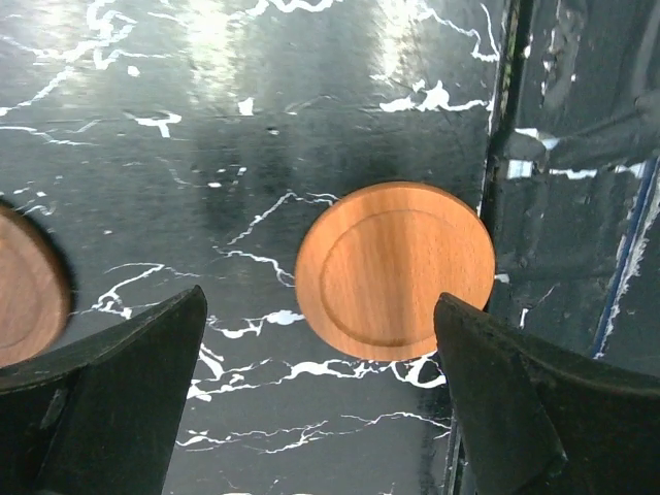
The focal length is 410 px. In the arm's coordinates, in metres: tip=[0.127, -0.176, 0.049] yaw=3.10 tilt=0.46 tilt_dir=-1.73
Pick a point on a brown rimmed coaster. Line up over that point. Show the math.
Brown rimmed coaster: pixel (397, 244)
Spot straight below the gripper: (314, 266)
Offset right in the picture ~ 0.036 m
Offset up in the picture ~ 0.008 m
Picture right, in the arm's axes = (cos(yaw), sin(yaw)) = (cos(3.10), sin(3.10)) = (-0.999, 0.042)
Picture up, in the arm's axes = (-sin(yaw), cos(yaw)) = (-0.042, -0.999)
Move = offset right * picture right + offset up * picture up = 0.036 * (-0.999, 0.042) + 0.008 * (-0.042, -0.999) = (-0.036, -0.006) m
Target = tip + move = (0.127, -0.176) + (-0.036, -0.006) = (0.091, -0.182) m
Length of the move = sqrt((-0.036)**2 + (-0.006)**2) = 0.036 m
Lined up to begin with (within 0.02 m)? 0.036 >= 0.02, so no
